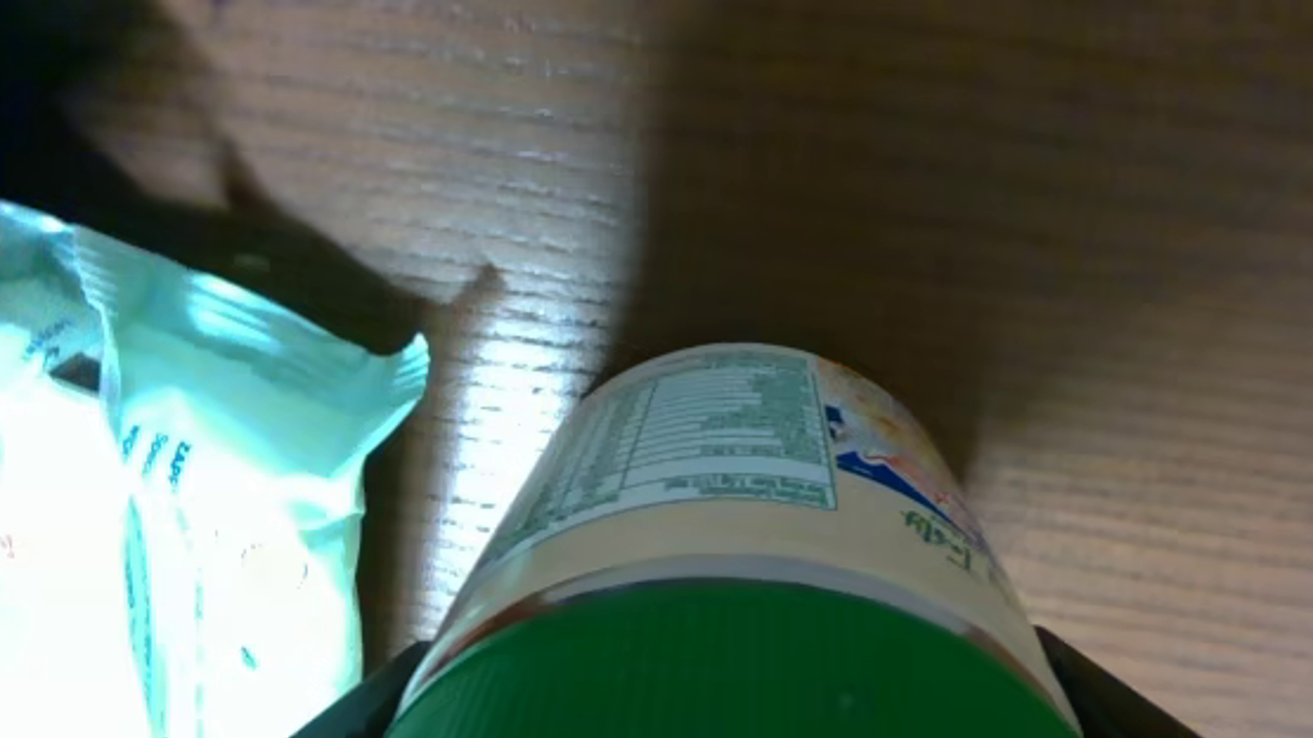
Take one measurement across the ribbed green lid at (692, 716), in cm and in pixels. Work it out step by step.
Actual size: about 5.4 cm
Edge pixels: (405, 716), (1056, 716)
Size in pixels = 1056 - 405 = 651 px
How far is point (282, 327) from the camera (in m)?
0.102
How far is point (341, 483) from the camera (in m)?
0.097
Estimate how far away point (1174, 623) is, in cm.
12.6
